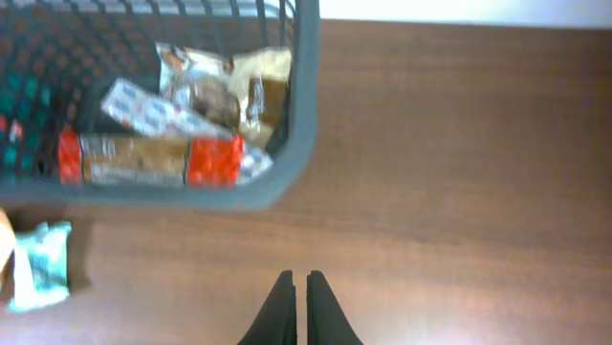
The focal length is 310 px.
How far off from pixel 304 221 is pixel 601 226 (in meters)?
0.466

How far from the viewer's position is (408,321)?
453 millimetres

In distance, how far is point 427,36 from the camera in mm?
592

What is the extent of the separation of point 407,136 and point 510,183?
18.1 centimetres

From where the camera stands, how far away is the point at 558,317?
17.69 inches

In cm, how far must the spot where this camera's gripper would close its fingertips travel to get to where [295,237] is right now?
40.3

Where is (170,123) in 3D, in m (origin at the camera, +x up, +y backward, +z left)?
(0.069, -0.444, 0.190)

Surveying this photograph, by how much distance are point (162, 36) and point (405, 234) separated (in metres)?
0.486

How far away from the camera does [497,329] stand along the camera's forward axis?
44.7cm

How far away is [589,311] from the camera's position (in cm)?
45.0

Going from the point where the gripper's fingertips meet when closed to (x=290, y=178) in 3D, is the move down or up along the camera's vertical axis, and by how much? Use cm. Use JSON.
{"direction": "up", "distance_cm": 3.0}

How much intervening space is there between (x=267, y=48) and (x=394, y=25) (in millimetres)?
285

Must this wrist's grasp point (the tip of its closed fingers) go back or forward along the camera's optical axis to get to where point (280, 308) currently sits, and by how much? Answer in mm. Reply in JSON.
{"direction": "back", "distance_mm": 25}

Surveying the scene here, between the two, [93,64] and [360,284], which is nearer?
[360,284]

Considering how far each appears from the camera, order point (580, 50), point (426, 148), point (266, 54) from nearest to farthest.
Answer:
point (266, 54), point (426, 148), point (580, 50)

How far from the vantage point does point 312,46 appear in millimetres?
264

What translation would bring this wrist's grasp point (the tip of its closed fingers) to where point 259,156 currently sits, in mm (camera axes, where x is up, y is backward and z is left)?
(55, -329, 59)

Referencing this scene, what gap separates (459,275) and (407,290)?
0.273 ft

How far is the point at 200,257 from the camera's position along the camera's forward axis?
1.597 feet

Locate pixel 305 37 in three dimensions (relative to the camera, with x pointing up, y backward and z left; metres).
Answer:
(0.115, -0.266, -0.002)

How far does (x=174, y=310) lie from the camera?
0.465 metres

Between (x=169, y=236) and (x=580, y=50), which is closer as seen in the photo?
(x=169, y=236)

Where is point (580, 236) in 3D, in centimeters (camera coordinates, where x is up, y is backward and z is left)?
(-10.1, -48.1, -43.4)

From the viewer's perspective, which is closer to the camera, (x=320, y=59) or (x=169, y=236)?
(x=169, y=236)

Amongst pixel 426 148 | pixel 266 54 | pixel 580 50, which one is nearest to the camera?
pixel 266 54

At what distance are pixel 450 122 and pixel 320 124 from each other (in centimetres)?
22.7

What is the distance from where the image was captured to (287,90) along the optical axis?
0.455 metres
